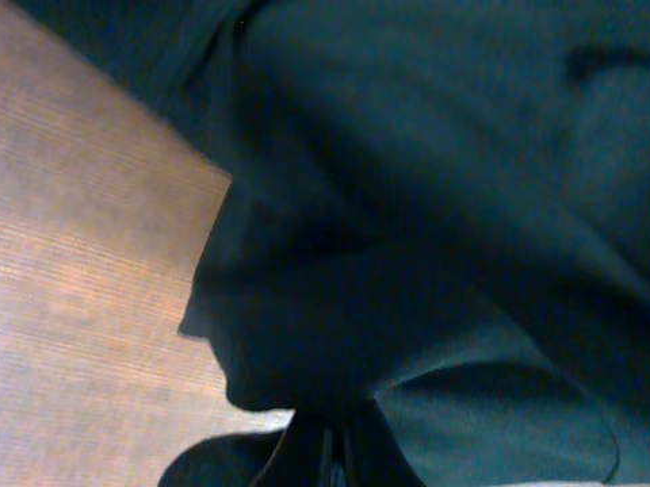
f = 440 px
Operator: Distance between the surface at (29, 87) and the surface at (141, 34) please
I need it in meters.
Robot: 0.044 m
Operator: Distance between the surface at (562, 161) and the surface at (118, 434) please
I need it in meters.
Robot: 0.244 m
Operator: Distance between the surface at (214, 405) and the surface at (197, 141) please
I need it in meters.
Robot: 0.116 m
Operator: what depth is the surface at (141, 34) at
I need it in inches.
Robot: 6.5 in
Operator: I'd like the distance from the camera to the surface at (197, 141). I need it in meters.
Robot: 0.179 m
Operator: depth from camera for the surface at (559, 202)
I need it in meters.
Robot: 0.219 m
